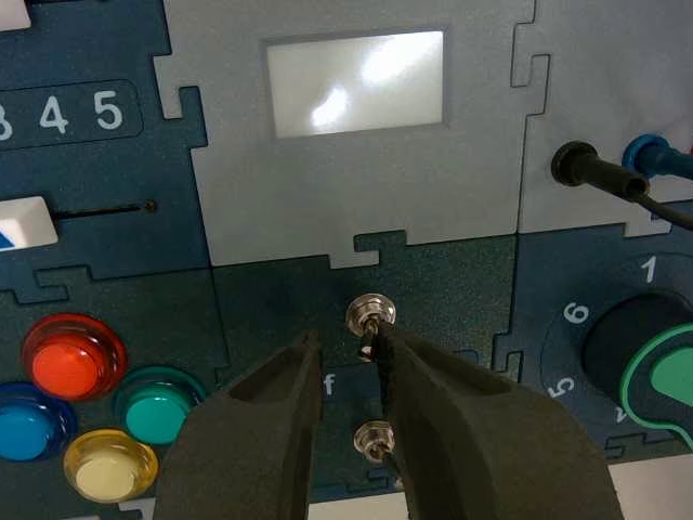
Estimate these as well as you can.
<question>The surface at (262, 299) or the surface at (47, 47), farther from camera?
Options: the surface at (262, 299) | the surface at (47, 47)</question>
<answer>the surface at (262, 299)</answer>
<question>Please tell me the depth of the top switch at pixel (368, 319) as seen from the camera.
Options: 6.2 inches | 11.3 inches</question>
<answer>6.2 inches</answer>
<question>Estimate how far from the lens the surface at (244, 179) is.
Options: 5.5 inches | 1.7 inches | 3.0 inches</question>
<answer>5.5 inches</answer>
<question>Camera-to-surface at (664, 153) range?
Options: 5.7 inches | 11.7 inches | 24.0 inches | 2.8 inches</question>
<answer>5.7 inches</answer>
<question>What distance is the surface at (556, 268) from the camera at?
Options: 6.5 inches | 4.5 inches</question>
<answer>6.5 inches</answer>
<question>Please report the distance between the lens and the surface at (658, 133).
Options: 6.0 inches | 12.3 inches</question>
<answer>6.0 inches</answer>
